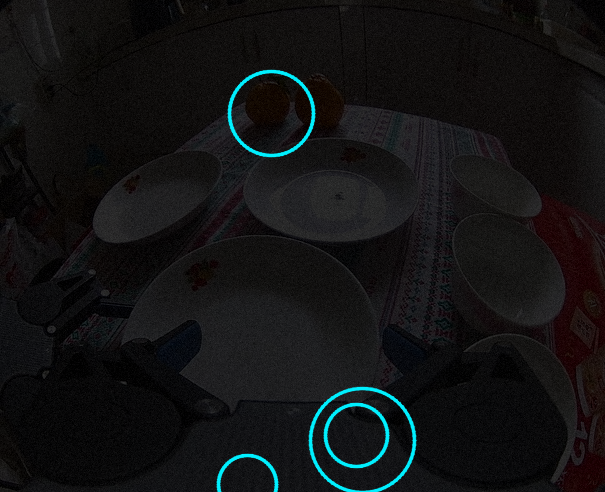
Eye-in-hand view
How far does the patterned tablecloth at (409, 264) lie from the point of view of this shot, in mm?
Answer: 238
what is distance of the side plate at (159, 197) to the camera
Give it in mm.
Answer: 347
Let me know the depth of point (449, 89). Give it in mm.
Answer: 769
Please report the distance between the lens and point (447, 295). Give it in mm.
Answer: 212
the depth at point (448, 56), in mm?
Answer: 678
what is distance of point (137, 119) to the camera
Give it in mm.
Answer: 1346
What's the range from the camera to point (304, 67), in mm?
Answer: 913
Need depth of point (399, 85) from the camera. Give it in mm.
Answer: 846
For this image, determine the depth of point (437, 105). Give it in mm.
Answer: 839
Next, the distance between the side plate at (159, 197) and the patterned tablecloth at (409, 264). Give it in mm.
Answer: 319
